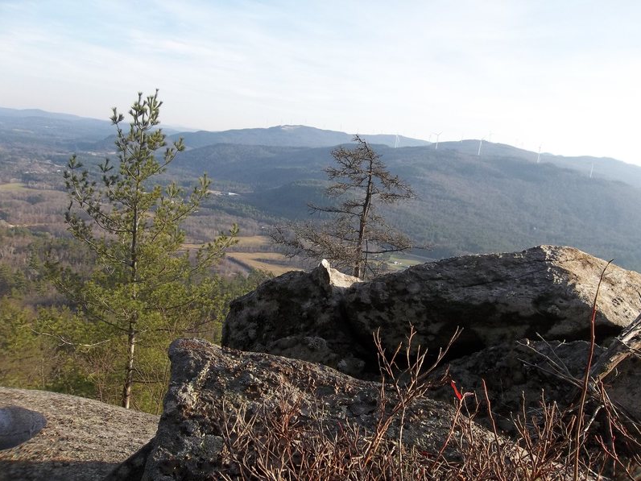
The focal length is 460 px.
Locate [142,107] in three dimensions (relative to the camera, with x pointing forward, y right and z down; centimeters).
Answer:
(1202, -465, -346)

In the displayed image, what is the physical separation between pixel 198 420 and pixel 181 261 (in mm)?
10151

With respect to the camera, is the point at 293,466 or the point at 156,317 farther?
the point at 156,317

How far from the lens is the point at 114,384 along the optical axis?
552 inches

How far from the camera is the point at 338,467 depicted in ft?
7.14

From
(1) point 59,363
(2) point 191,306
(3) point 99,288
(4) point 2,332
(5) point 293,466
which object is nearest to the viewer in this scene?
(5) point 293,466

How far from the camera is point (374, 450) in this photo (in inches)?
89.3

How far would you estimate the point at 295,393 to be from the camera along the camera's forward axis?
3.79 m

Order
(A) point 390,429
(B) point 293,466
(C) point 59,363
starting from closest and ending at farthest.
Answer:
(B) point 293,466, (A) point 390,429, (C) point 59,363

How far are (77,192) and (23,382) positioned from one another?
1330 cm

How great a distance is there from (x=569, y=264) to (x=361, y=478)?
5.24 metres

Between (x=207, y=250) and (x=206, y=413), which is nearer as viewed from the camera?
(x=206, y=413)

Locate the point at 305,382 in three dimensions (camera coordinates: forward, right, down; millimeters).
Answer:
(4004, -129, 1231)

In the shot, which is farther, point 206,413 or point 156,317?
point 156,317

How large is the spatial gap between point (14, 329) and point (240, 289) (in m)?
24.0

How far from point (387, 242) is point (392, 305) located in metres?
8.82

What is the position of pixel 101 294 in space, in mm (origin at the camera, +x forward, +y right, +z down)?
(11445, -5444, 1341)

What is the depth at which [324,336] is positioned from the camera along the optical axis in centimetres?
664

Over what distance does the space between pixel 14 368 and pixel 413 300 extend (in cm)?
2223

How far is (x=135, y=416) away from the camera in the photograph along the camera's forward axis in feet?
27.5

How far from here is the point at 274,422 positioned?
255cm

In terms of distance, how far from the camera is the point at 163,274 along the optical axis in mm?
12976

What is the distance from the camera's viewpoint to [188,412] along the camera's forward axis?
11.4ft
